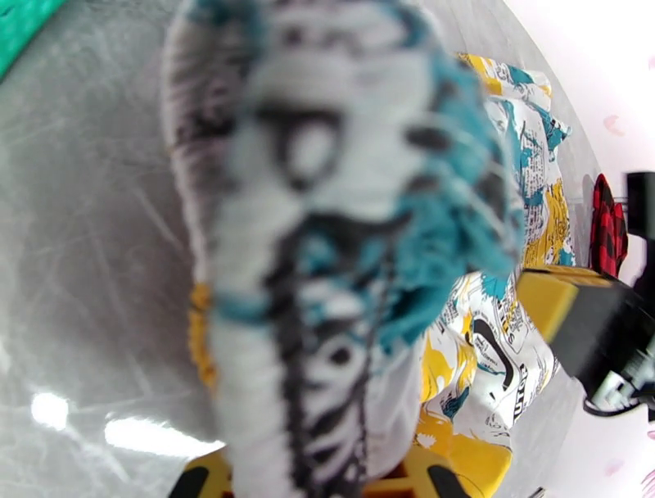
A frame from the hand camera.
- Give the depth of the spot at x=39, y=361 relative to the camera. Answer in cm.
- Looks like 9.9 centimeters.
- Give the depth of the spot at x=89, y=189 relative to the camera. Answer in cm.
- Looks like 11.1 centimeters.
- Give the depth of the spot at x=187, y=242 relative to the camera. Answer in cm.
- Looks like 13.5 centimeters.
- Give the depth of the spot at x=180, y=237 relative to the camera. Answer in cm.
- Looks like 13.3 centimeters.
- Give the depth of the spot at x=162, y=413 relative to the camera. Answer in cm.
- Looks like 12.9 centimeters.
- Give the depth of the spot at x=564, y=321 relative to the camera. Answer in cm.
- Looks like 14.7 centimeters.
